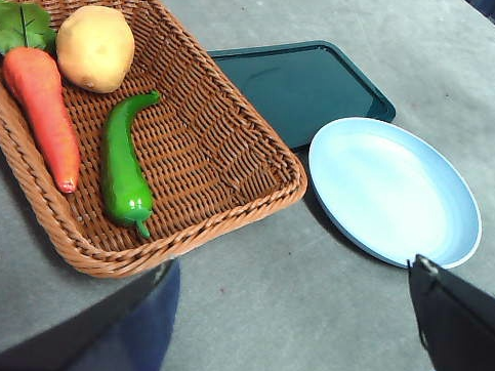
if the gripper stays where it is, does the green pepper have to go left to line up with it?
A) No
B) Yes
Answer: A)
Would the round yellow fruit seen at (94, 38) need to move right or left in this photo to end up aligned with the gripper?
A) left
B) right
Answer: B)
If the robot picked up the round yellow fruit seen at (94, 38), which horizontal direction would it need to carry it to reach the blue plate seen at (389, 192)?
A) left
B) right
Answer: B)
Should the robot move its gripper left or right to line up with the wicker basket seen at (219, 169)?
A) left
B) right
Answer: A)
